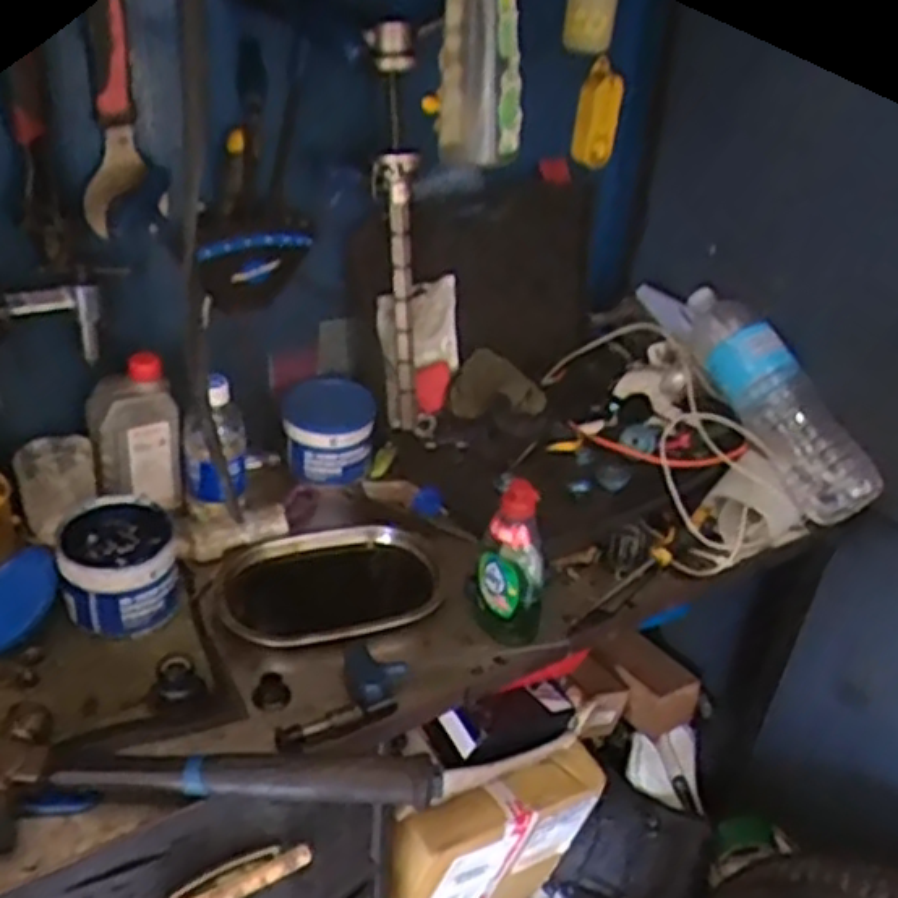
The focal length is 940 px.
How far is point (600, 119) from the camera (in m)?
1.09
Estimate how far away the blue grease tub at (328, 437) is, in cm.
107.7
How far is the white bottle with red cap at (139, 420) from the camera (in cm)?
93.9
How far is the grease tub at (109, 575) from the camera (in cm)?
86.3
